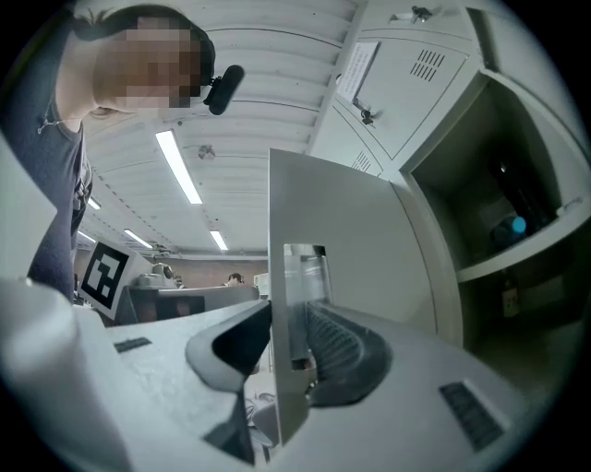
Please identify which of the spot at pixel (280, 159) and the spot at pixel (360, 133) is nearest the camera. Answer in a sentence.
Between the spot at pixel (280, 159) and the spot at pixel (360, 133), the lens is nearest to the spot at pixel (280, 159).

how far away is the spot at pixel (201, 173) from the camera in this shot
Answer in a sentence.
The estimated depth of the spot at pixel (201, 173) from the camera is 181.9 cm.

Along the viewing direction, how far away is the spot at pixel (316, 206)? Answer in a sentence.
The range from the camera to the spot at pixel (316, 206) is 14.3 cm.

From this vantage point, how far off is the spot at pixel (281, 332)? Answer in a sentence.
The spot at pixel (281, 332) appears at a camera distance of 10.0 cm.

